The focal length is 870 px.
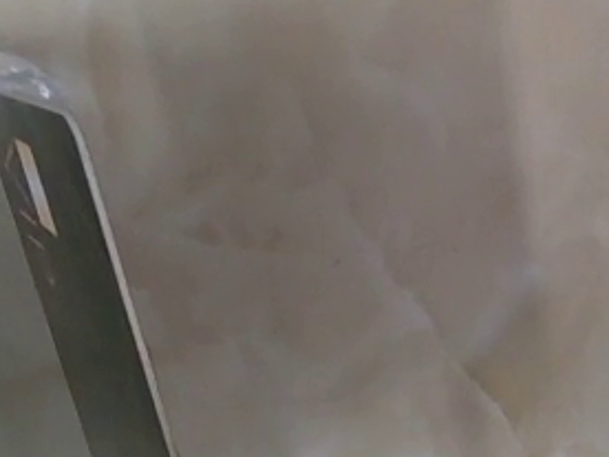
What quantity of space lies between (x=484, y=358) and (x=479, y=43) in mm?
65

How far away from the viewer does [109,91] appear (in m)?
0.155

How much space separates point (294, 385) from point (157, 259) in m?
0.037

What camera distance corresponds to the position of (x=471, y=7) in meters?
0.157

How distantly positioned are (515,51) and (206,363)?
3.30 inches

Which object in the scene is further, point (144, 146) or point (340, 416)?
point (340, 416)

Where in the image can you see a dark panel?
(65, 301)

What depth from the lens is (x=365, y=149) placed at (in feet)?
0.534

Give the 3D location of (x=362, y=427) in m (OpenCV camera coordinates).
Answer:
(0.012, 0.040, 0.180)

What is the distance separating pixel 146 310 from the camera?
0.168 meters

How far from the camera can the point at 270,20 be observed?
154mm

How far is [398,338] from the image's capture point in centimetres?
17.5

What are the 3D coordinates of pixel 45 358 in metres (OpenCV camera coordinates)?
(-0.046, 0.023, 0.167)

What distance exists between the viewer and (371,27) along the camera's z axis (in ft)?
0.513

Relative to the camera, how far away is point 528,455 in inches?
7.37
